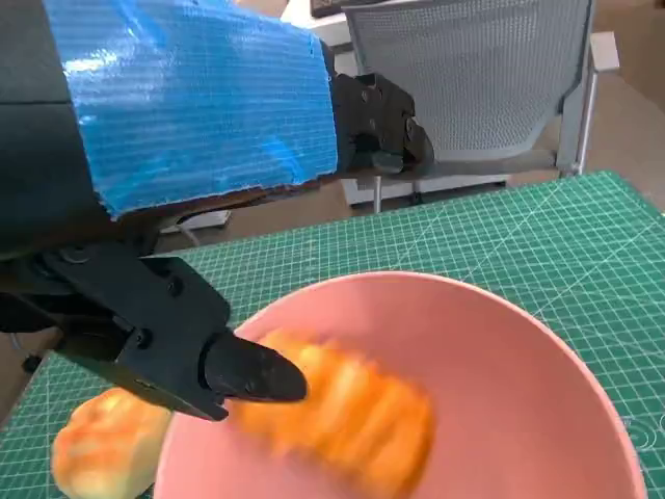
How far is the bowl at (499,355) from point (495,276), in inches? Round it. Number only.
6
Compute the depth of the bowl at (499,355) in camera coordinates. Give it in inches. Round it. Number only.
9
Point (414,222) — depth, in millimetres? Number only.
425
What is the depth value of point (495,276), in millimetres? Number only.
348
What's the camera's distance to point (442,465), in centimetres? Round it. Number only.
24
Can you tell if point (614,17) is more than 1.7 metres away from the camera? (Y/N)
Y
